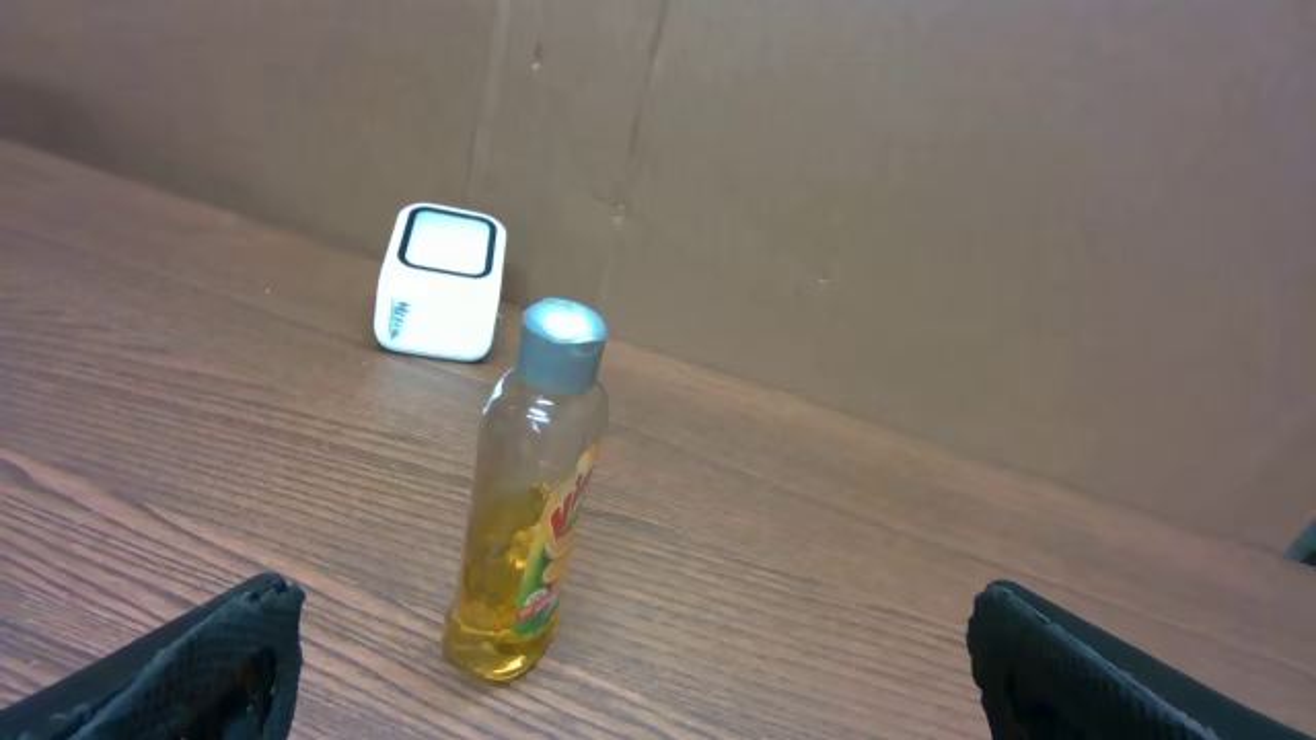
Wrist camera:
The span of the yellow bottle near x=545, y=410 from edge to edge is 4.1 centimeters.
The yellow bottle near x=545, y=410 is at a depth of 24.0 centimeters.
